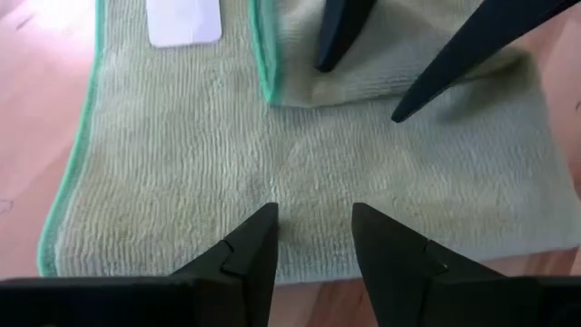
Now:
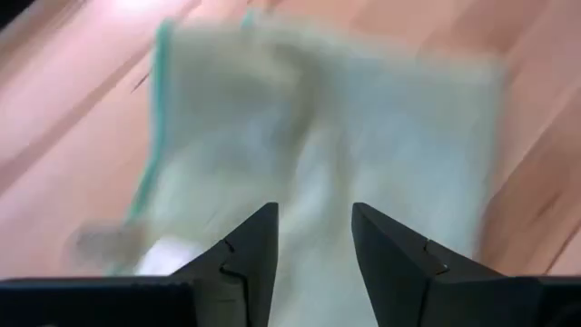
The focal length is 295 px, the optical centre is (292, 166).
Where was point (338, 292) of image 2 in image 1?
hidden
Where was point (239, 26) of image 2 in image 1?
out of view
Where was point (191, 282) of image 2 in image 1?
on the gripper
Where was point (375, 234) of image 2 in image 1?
on the gripper
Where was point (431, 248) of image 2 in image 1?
on the gripper
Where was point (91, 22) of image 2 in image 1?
out of view
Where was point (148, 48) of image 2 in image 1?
out of view
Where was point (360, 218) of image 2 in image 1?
on the gripper
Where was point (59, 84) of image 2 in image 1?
out of view
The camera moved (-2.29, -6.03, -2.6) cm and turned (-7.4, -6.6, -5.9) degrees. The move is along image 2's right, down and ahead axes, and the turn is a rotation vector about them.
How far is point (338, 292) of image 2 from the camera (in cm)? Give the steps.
Same point in image 1: hidden, so can't triangulate
Depth by eye ≈ 15.9 cm
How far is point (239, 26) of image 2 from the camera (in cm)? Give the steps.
Same point in image 1: out of view, so can't triangulate
Depth by eye ≈ 19.5 cm
